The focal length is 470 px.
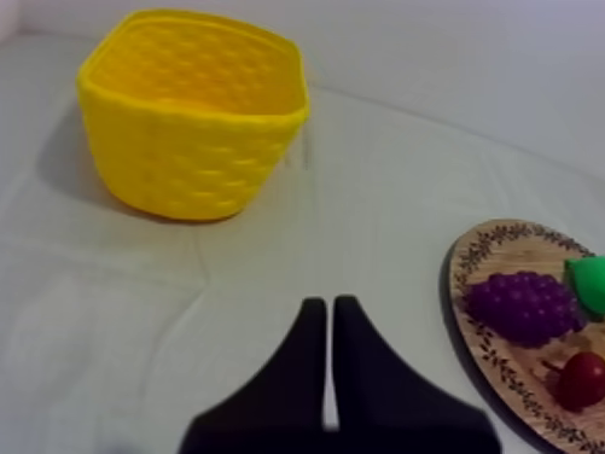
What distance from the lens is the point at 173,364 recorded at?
308 millimetres

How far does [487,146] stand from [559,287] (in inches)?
14.45

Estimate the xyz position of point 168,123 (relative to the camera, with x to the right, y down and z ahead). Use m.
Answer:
(-0.097, -0.074, 0.323)

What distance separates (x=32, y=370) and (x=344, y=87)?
56.9 cm

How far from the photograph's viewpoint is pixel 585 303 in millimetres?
462

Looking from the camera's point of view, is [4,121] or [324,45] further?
[324,45]

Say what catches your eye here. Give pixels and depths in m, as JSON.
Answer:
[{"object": "pear", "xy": [600, 284], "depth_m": 0.439}]

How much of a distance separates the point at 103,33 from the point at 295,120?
0.480m

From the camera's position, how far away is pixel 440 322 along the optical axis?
1.319 feet

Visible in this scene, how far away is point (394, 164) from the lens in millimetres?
590

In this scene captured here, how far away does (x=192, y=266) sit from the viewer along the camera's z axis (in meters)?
0.383

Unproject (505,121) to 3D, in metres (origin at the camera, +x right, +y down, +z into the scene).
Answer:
(0.325, -0.171, 0.689)

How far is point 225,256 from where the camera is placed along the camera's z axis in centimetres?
40.2

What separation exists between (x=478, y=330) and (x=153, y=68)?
441 mm

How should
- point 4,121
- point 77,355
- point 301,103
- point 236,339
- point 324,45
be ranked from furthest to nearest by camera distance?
1. point 324,45
2. point 4,121
3. point 301,103
4. point 236,339
5. point 77,355

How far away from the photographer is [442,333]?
0.393m

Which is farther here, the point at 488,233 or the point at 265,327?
the point at 488,233

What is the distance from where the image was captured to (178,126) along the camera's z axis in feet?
1.063
